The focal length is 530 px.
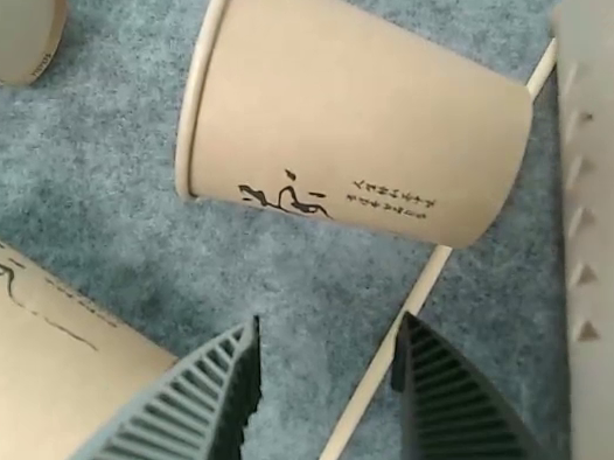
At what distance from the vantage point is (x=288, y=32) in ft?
0.43

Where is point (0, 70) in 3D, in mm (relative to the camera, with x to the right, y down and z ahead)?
(-101, -53, 178)

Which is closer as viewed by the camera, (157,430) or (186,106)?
(157,430)

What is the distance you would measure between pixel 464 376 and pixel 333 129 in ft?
0.22

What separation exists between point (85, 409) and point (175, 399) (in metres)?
0.04

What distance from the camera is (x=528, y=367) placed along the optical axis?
17.6cm

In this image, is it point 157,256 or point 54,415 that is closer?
point 54,415

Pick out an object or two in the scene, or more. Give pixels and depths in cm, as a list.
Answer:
- chopstick (372,378): 17.6 cm
- paper cup (353,153): 13.5 cm

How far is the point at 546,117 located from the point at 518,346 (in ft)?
0.29

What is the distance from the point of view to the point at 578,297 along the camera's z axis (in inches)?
6.44

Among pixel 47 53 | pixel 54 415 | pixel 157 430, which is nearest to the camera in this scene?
pixel 157 430

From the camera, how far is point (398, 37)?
14.1cm

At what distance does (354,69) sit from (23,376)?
0.352 ft

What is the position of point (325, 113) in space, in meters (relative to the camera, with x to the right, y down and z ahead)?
(0.005, -0.029, 0.132)

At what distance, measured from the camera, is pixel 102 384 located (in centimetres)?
12.9

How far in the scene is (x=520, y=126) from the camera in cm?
14.0

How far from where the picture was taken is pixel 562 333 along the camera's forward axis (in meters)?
0.18

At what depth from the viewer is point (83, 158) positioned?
7.74 inches
